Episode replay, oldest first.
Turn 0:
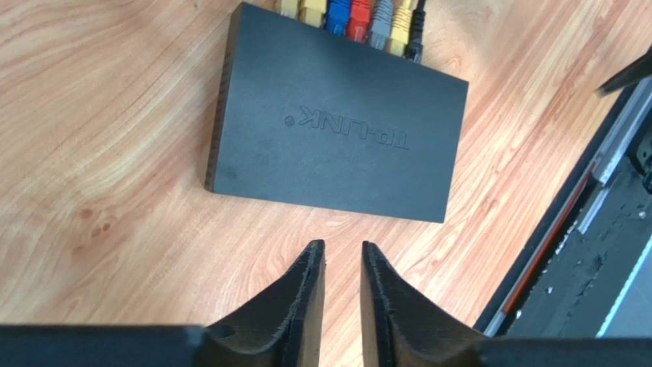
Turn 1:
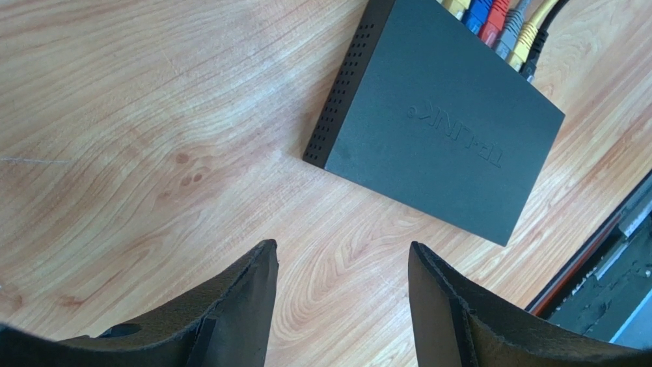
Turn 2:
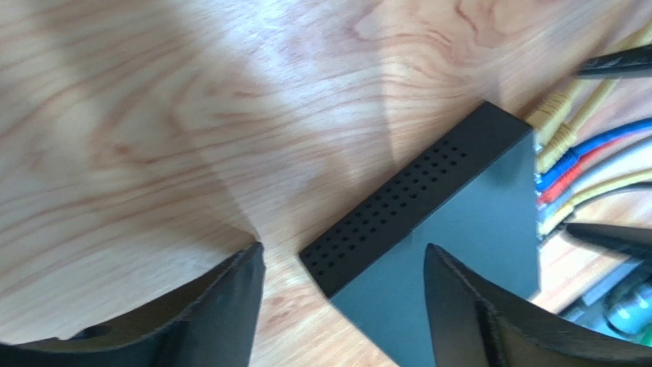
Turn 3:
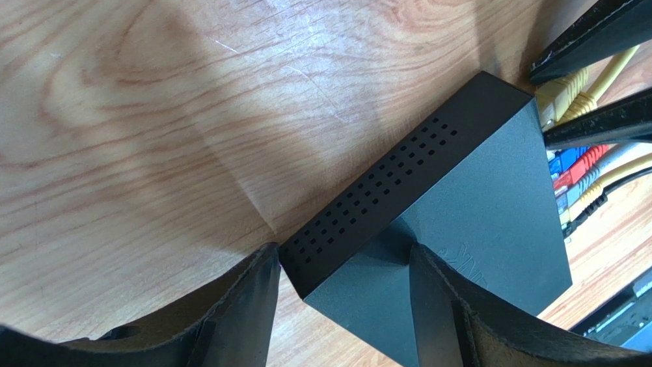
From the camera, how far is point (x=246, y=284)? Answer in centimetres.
Close to 10.2 cm.
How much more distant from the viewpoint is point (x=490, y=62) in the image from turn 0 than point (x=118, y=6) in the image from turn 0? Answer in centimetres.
Estimated 11.2 cm.
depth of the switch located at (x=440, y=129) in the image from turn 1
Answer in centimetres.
Roughly 23.1 cm.
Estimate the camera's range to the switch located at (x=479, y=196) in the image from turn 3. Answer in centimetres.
The camera is 15.0 cm from the switch located at (x=479, y=196) in the image from turn 3.
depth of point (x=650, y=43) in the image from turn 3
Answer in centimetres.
Its depth is about 18.9 cm.
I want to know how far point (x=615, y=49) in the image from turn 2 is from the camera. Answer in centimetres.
20.1 cm, roughly.
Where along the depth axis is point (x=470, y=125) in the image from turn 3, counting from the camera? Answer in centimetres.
Close to 14.1 cm.
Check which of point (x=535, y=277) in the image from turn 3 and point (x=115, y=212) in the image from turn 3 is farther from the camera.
Point (x=535, y=277) in the image from turn 3 is further away.
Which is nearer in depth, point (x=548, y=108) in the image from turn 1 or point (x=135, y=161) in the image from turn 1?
That would be point (x=135, y=161) in the image from turn 1.
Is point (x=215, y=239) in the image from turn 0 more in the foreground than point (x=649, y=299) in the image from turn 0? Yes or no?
yes
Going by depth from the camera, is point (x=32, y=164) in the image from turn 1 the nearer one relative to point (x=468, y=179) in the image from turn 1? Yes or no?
yes
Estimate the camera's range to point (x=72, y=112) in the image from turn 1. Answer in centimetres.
The depth is 17.1 cm.
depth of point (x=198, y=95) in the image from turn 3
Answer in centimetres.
Maybe 11.1 cm.
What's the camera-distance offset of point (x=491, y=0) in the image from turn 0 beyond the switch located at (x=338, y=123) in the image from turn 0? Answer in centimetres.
Point (x=491, y=0) in the image from turn 0 sits 7.6 cm further back.
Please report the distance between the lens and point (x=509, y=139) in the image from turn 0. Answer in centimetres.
It's 34.6 cm away.
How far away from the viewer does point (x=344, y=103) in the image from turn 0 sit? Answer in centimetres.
That's 24.9 cm.
